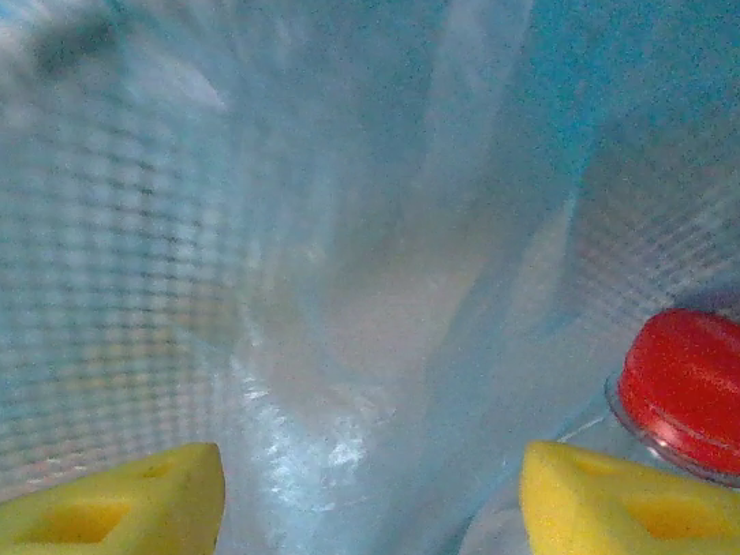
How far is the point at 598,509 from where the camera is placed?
67 mm

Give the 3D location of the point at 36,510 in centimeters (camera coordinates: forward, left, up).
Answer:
(6.7, 4.2, -3.0)

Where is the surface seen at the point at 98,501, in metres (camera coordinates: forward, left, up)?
(0.070, 0.036, -0.030)

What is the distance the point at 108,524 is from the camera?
7.1cm

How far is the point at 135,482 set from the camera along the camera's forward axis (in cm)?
7.4

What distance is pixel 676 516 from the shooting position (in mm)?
72

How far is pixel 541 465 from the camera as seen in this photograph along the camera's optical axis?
8.4 cm

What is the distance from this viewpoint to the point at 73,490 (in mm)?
71

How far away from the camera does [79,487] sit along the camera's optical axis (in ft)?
0.237

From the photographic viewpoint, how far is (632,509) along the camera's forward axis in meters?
0.070

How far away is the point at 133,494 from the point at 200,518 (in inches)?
0.57

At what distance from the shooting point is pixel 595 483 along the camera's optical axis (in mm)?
74

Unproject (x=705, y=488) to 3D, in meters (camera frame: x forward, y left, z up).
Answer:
(0.071, -0.044, -0.028)
